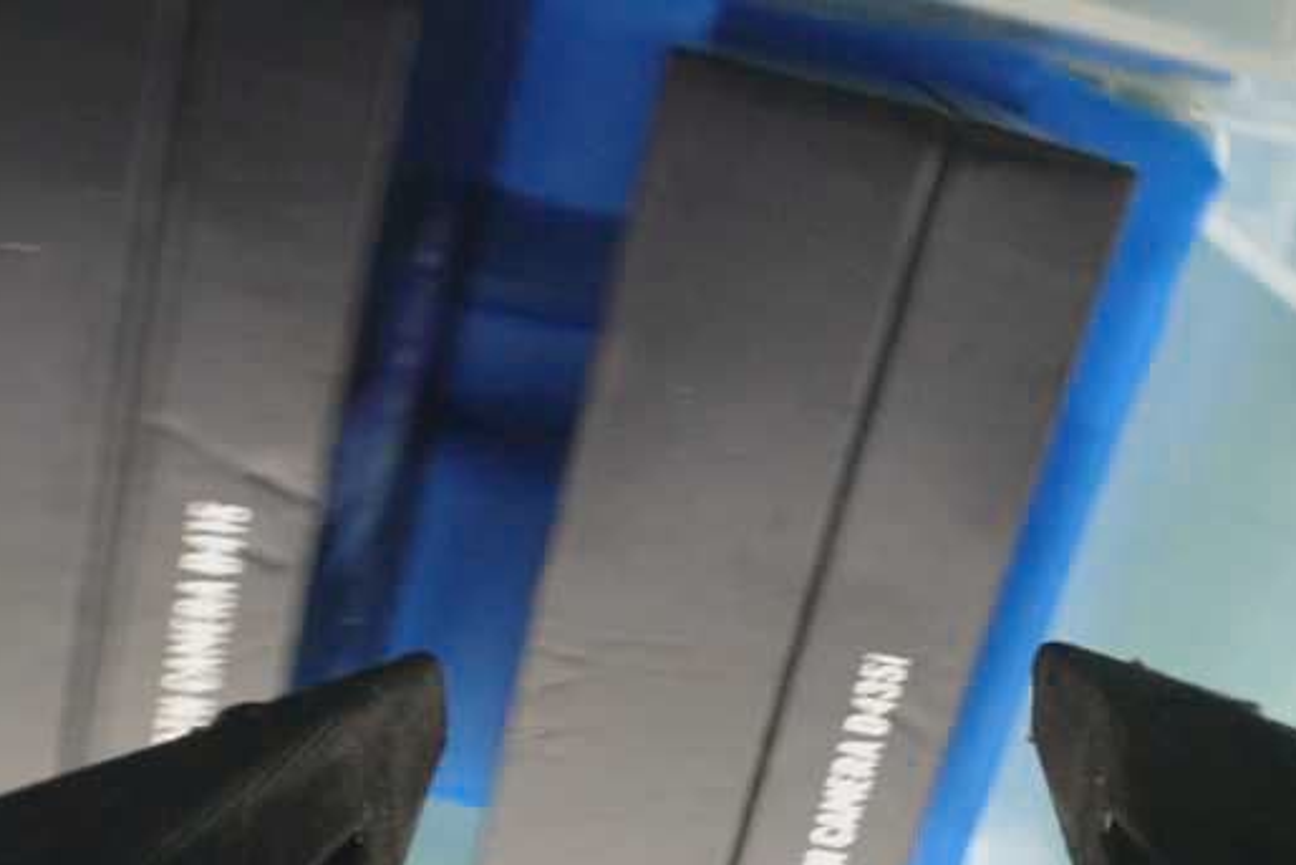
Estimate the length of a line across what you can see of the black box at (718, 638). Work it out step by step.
Real size ≈ 5.1 cm
Edges: (539, 593), (957, 698)
Size in the image = sqrt((957 - 539)^2 + (698 - 593)^2) = 431 px
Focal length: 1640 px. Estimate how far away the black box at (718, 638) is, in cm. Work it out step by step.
Depth = focal length * real size / size in the image = 1640 * 5.1 / 431 = 19.4 cm
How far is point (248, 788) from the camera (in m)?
0.114
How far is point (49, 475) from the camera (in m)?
0.186
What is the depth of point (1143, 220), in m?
0.253
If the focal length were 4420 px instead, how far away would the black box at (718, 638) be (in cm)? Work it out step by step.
Depth = focal length * real size / size in the image = 4420 * 5.1 / 431 = 52.3 cm
